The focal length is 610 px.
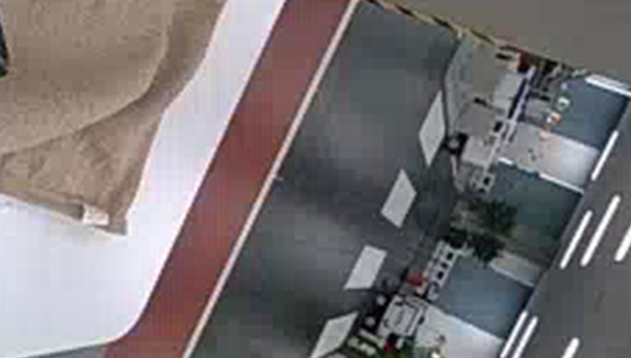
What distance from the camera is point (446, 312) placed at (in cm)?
1433.1

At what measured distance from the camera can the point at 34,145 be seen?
1.303ft

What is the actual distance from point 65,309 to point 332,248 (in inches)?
195.35

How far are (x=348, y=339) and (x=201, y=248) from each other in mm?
6267

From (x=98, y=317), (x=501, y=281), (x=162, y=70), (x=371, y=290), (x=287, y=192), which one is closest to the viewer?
(x=162, y=70)

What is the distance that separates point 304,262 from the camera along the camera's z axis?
4724mm

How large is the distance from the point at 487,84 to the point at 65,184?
7.115 meters

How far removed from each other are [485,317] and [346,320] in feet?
24.575

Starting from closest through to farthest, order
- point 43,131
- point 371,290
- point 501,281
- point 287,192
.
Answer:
point 43,131, point 287,192, point 371,290, point 501,281

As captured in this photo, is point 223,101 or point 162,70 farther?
point 223,101

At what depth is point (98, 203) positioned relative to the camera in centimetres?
49.3

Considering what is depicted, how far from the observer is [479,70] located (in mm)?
7188

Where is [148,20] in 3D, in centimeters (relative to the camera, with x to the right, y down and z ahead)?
(-12.8, -12.1, 45.8)

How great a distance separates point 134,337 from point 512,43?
2.136m

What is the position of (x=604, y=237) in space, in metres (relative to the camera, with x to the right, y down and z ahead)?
(4.544, 0.949, 10.058)

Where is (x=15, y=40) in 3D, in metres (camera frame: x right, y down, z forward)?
(-0.180, -0.084, 0.349)

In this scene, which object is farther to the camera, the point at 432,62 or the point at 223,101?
the point at 432,62

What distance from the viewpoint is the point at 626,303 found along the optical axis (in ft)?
23.009

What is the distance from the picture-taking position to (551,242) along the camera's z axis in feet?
46.202

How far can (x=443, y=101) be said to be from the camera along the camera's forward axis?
7.403m

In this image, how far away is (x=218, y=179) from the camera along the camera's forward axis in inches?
104.77

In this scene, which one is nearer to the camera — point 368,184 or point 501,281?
point 368,184

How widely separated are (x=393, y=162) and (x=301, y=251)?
2.088 metres
